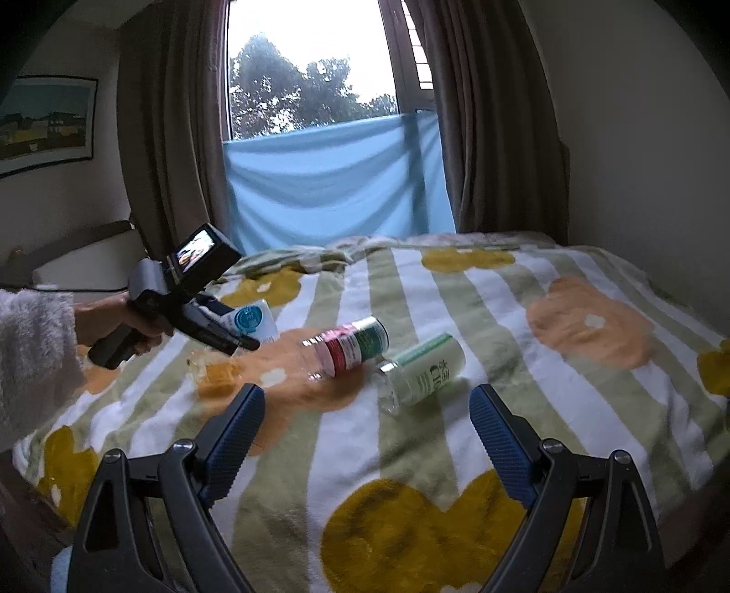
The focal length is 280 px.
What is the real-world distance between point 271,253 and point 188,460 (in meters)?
0.91

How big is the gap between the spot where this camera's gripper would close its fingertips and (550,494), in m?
0.09

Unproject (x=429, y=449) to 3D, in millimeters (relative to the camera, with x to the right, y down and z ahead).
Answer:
(65, 139, 254)

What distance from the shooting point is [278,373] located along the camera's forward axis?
0.42 m

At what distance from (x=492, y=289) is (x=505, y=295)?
0.106 ft

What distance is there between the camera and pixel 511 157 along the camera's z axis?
93.6 centimetres

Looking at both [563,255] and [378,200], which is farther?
[378,200]

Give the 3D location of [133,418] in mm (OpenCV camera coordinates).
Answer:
(-378, 177, 318)

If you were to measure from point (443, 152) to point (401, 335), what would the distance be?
3.113ft

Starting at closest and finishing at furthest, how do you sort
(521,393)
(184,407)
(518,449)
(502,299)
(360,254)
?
(518,449), (521,393), (184,407), (502,299), (360,254)

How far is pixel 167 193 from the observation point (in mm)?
988

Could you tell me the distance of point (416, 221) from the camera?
4.148 ft

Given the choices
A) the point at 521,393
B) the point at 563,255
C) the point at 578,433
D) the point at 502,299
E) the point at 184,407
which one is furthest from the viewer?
the point at 563,255

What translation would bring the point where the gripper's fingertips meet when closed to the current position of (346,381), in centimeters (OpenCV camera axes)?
(-2.6, 5.9, 24.7)

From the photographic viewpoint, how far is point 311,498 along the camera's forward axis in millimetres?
215

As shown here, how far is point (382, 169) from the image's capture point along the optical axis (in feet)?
3.83

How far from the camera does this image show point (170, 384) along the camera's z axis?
1.327 ft

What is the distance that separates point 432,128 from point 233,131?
96.6 centimetres

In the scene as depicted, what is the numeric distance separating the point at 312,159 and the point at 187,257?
43.94 inches

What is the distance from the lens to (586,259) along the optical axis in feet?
1.67

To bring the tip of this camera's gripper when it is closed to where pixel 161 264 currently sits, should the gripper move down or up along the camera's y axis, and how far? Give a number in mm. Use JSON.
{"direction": "up", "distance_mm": 85}

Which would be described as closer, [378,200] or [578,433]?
[578,433]

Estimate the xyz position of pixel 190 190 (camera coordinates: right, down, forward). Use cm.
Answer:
(-76.0, -52.5, 97.6)

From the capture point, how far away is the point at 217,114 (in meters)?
0.91

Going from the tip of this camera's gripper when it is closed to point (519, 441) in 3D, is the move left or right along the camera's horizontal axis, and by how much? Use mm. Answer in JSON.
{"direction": "right", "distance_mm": 49}

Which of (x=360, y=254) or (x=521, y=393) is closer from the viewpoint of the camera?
(x=521, y=393)

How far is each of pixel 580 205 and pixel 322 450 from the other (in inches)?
49.66
